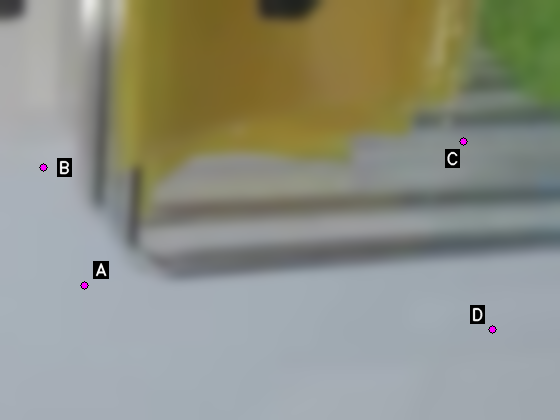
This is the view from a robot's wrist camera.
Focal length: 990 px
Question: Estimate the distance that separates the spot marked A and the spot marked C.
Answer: 9.7 centimetres

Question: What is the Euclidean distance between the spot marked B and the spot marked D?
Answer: 14.2 centimetres

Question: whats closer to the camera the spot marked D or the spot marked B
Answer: the spot marked B

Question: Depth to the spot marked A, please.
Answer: 24.1 centimetres

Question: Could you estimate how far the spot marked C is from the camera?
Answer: 24.0 centimetres

